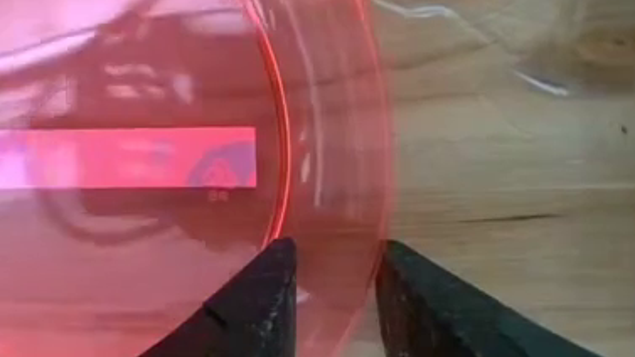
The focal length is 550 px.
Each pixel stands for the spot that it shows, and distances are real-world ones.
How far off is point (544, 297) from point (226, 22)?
0.079 meters

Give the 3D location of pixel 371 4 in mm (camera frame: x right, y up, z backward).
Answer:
(9, 31, -95)

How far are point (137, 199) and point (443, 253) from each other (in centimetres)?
6.3

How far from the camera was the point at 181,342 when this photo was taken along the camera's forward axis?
6.4 cm

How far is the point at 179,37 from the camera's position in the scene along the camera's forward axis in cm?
10.1

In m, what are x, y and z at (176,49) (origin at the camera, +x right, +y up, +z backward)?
(-0.027, 0.025, -0.102)

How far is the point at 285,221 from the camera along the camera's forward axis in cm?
10.9

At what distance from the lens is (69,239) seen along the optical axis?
0.117 metres

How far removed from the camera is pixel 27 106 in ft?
0.358

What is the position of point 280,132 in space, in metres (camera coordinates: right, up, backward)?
(-0.007, 0.009, -0.104)

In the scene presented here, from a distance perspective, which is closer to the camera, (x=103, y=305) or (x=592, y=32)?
(x=592, y=32)

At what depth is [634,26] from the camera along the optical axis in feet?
0.295

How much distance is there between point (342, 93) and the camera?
0.330 ft

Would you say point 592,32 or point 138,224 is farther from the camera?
point 138,224

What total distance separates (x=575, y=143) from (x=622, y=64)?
1.5 cm

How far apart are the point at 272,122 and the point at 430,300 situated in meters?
0.045

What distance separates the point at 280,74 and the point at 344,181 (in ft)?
0.077

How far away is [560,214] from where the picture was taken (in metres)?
0.100

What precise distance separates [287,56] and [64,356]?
87mm

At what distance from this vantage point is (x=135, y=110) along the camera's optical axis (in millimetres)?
107

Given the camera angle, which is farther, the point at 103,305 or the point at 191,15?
the point at 103,305
